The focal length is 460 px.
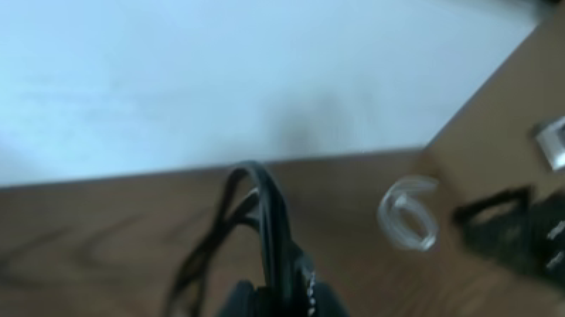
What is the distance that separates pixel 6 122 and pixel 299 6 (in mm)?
334

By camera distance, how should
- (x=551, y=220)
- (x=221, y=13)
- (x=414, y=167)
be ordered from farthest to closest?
1. (x=414, y=167)
2. (x=221, y=13)
3. (x=551, y=220)

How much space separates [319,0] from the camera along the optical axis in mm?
534

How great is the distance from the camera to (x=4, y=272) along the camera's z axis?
0.470 metres

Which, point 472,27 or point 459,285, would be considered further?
point 459,285

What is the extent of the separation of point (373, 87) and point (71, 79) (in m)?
0.466

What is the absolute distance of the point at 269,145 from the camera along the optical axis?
742 mm

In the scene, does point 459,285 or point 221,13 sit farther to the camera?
point 459,285

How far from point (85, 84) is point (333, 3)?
0.296 meters

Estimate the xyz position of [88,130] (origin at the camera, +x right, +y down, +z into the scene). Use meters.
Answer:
(-0.221, -0.032, 0.523)

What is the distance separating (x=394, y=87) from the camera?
30.94 inches

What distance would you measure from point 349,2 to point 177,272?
0.393 meters

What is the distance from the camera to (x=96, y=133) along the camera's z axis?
0.533 meters

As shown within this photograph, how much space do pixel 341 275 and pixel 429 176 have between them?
418 millimetres

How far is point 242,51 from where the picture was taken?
1.777ft

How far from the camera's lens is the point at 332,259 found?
2.314 ft

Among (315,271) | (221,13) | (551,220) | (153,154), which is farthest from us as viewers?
(315,271)

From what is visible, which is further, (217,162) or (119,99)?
(217,162)

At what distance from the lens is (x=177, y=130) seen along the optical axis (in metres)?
0.600

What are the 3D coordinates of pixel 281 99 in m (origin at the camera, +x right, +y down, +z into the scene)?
(-0.002, -0.084, 0.656)

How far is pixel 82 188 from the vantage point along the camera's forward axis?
0.578 metres

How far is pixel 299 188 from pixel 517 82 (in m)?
0.494

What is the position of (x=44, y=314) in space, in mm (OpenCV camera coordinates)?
(-238, 156, 463)
